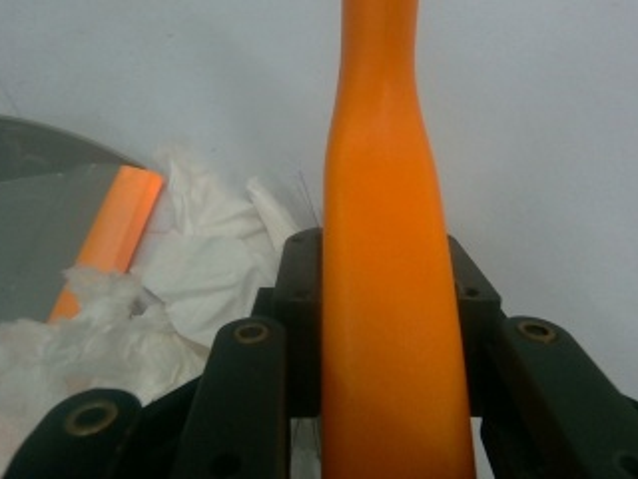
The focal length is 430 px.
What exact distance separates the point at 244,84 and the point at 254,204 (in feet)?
0.20

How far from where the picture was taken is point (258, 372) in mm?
63

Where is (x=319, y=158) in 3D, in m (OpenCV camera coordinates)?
(0.000, -0.032, 0.171)

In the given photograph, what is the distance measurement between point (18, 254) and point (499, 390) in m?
0.18

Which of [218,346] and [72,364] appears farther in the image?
[72,364]

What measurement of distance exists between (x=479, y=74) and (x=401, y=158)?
116mm

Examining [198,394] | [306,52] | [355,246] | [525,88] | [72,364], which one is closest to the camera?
[198,394]

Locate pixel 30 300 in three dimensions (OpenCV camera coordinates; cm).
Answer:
(-10.8, 2.3, 16.4)

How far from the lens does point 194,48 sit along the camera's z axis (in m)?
0.21

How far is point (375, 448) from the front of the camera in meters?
0.07

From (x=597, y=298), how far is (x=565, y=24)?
122mm

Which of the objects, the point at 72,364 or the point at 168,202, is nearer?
the point at 72,364

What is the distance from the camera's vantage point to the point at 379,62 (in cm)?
9.1

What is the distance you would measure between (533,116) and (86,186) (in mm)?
182

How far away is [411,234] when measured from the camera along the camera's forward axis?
0.08 m

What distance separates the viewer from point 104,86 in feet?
0.67

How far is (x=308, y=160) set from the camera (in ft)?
0.56

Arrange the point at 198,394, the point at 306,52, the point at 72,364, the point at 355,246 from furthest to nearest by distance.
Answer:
the point at 306,52 > the point at 72,364 > the point at 355,246 > the point at 198,394

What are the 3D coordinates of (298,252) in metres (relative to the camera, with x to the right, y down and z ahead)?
(-0.005, 0.003, 0.098)

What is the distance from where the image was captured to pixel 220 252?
0.528 feet

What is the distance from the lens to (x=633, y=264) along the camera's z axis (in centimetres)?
13.7

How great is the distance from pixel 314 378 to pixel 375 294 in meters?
0.02
